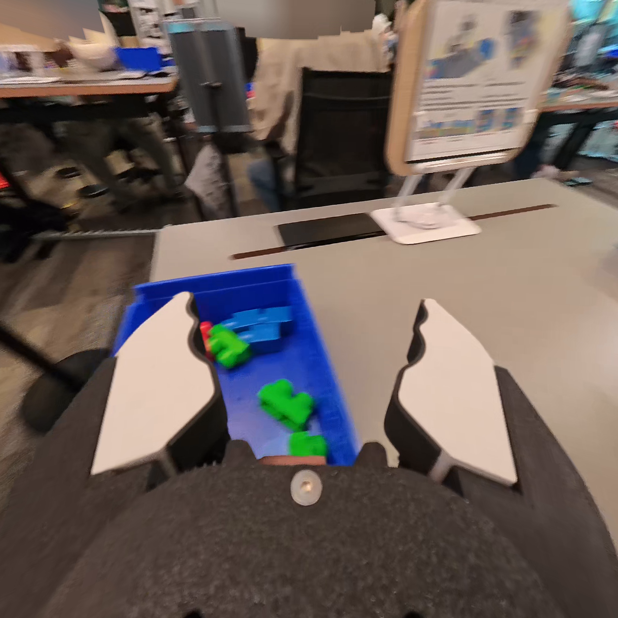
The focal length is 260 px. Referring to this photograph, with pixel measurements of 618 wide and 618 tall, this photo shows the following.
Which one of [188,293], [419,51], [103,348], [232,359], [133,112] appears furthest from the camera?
[133,112]

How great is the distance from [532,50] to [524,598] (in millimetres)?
734

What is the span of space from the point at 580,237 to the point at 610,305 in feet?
0.82

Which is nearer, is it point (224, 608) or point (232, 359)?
point (224, 608)

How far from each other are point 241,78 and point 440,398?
122.7 centimetres

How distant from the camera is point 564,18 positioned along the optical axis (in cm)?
43.8

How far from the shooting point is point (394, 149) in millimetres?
471

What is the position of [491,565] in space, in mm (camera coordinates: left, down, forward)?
(-29, 40, 41)

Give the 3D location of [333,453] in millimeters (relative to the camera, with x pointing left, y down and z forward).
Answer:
(-25, 149, 268)

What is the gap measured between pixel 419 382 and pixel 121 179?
9.881 feet

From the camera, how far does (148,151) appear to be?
1.93 m

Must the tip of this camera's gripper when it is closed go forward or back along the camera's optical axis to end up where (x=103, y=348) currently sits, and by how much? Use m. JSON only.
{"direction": "forward", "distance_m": 1.033}

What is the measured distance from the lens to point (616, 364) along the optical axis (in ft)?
1.28

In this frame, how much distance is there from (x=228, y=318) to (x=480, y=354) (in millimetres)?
372

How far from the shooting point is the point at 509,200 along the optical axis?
0.76m

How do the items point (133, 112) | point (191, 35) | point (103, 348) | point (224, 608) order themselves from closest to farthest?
point (224, 608) → point (191, 35) → point (103, 348) → point (133, 112)

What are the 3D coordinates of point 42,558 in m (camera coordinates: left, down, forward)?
(0.044, 0.042, 0.043)

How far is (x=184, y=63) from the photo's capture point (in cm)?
89.8

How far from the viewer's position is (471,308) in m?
0.46

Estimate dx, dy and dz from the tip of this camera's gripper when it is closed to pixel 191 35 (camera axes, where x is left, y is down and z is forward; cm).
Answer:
(38.3, -88.4, 70.3)

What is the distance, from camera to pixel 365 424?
326 mm

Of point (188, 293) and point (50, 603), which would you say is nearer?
point (50, 603)

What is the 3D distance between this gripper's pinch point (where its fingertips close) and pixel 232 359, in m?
0.25

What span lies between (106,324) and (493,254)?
168.2 cm

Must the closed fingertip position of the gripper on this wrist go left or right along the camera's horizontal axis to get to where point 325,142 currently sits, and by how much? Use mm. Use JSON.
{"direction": "right", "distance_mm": 70}

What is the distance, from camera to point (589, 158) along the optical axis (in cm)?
317.5

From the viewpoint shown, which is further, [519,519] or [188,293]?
[188,293]
